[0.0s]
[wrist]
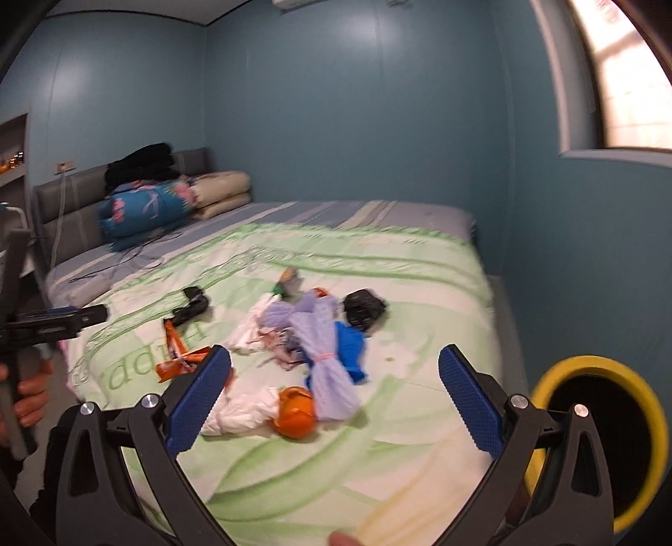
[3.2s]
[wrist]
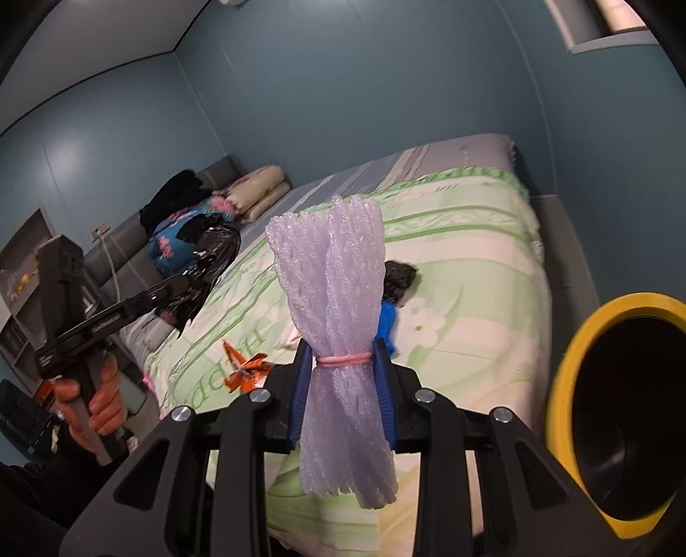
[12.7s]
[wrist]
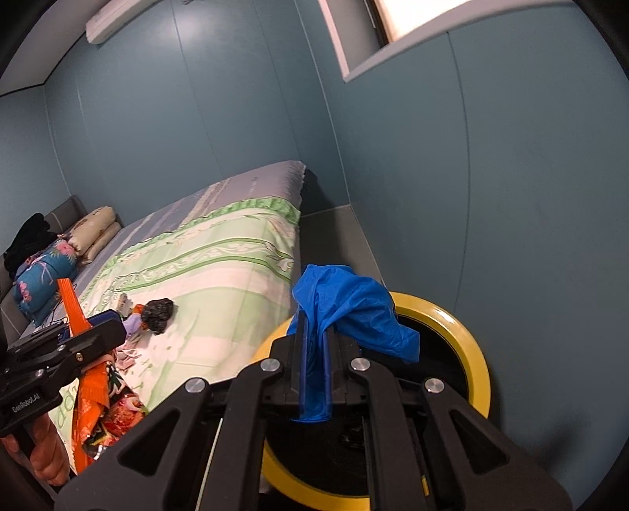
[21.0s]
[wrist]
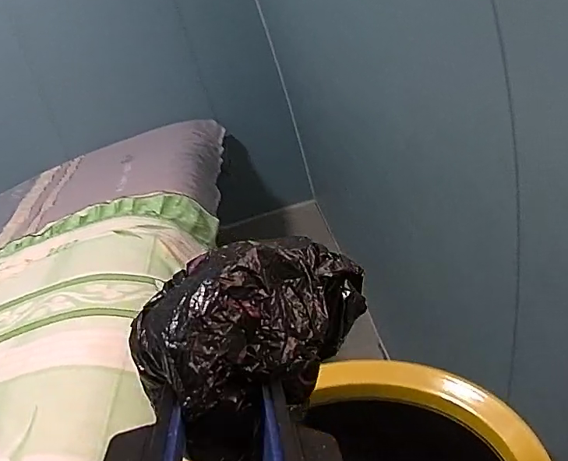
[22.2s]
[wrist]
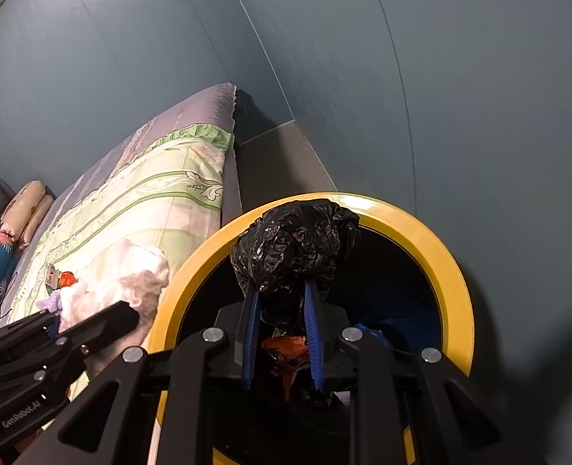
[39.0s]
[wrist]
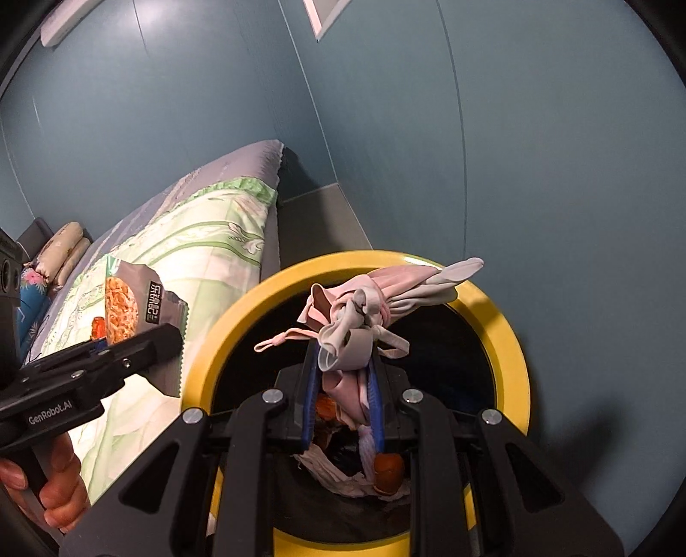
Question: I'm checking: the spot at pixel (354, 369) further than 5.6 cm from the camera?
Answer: yes

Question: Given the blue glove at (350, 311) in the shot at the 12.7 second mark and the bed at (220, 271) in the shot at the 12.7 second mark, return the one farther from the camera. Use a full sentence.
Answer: Comparing the blue glove at (350, 311) in the shot at the 12.7 second mark with the bed at (220, 271) in the shot at the 12.7 second mark, the object at greater depth is the bed.

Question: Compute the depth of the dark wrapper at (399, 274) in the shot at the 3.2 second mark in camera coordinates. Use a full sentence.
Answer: From where the picture was taken, the dark wrapper at (399, 274) in the shot at the 3.2 second mark is about 40 cm away.

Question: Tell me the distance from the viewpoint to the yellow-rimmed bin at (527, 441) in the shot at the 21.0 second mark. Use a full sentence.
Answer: The estimated depth of the yellow-rimmed bin at (527, 441) in the shot at the 21.0 second mark from the camera is 25 cm.

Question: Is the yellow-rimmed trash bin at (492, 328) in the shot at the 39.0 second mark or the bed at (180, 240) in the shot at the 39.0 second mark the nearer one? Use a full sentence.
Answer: Depth-wise, of the yellow-rimmed trash bin at (492, 328) in the shot at the 39.0 second mark and the bed at (180, 240) in the shot at the 39.0 second mark, the nearer is the yellow-rimmed trash bin.

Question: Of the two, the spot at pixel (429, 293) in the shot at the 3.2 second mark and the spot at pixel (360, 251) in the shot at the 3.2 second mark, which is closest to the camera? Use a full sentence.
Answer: Comparing how far the spot at pixel (429, 293) in the shot at the 3.2 second mark and the spot at pixel (360, 251) in the shot at the 3.2 second mark are from the camera, the nearer is the spot at pixel (360, 251) in the shot at the 3.2 second mark.

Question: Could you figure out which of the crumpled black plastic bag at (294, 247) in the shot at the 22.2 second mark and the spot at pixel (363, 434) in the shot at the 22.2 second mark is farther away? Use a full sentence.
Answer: Given the crumpled black plastic bag at (294, 247) in the shot at the 22.2 second mark and the spot at pixel (363, 434) in the shot at the 22.2 second mark, the farther one from the lens is the crumpled black plastic bag at (294, 247) in the shot at the 22.2 second mark.

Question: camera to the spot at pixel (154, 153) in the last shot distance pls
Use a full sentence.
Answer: Along the camera's viewing axis, the spot at pixel (154, 153) in the last shot is 127 cm out.

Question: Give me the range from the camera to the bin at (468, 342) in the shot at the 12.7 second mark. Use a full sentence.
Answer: Seen from the camera, the bin at (468, 342) in the shot at the 12.7 second mark lies at a depth of 21 cm.

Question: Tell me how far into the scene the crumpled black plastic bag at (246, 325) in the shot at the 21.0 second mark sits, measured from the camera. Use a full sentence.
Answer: The image puts the crumpled black plastic bag at (246, 325) in the shot at the 21.0 second mark at a depth of 11 cm.

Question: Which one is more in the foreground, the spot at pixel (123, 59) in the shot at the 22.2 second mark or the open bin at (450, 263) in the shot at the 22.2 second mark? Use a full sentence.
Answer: Comparing how far the spot at pixel (123, 59) in the shot at the 22.2 second mark and the open bin at (450, 263) in the shot at the 22.2 second mark are from the camera, the nearer is the open bin at (450, 263) in the shot at the 22.2 second mark.

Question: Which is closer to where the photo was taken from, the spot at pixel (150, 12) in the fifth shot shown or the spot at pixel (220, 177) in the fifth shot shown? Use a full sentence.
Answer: Of the spot at pixel (150, 12) in the fifth shot shown and the spot at pixel (220, 177) in the fifth shot shown, the one in front from the camera's view is the spot at pixel (220, 177) in the fifth shot shown.

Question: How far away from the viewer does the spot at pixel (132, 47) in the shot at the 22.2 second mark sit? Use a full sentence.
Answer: The spot at pixel (132, 47) in the shot at the 22.2 second mark has a depth from the camera of 112 cm.

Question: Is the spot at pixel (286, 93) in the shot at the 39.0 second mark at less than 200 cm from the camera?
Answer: yes

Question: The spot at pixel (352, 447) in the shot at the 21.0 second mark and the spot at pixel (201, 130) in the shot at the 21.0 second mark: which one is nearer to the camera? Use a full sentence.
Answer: The spot at pixel (352, 447) in the shot at the 21.0 second mark and the spot at pixel (201, 130) in the shot at the 21.0 second mark differ in depth, and the closer of them is the spot at pixel (352, 447) in the shot at the 21.0 second mark.

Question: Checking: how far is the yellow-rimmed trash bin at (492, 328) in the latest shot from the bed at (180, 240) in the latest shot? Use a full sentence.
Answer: The bed at (180, 240) in the latest shot lies at a distance from the yellow-rimmed trash bin at (492, 328) in the latest shot of about 55 cm.

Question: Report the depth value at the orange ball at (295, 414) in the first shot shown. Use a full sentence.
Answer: The depth of the orange ball at (295, 414) in the first shot shown is 23 cm.

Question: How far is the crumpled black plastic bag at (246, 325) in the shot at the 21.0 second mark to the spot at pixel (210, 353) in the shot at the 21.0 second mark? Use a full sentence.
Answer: The 3D distance between the crumpled black plastic bag at (246, 325) in the shot at the 21.0 second mark and the spot at pixel (210, 353) in the shot at the 21.0 second mark comes to 1 cm.

